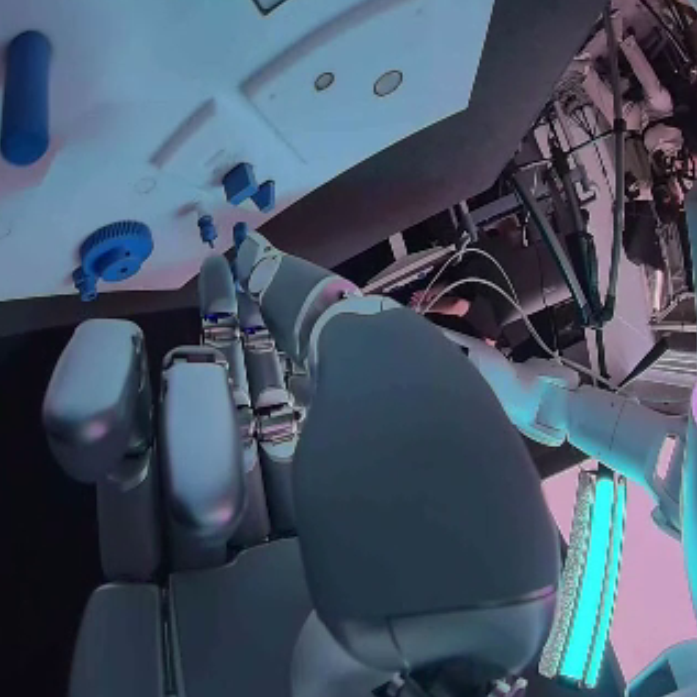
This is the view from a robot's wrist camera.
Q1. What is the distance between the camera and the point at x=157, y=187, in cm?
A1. Approx. 16.8 cm

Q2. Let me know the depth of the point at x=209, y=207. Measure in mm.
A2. Approx. 228 mm

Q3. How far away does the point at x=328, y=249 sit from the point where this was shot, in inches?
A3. Approx. 21.9 in

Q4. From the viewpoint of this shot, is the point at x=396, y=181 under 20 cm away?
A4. Nope

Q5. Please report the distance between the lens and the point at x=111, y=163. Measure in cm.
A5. Approx. 12.3 cm

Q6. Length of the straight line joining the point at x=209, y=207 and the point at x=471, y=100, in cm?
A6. Approx. 26.5 cm

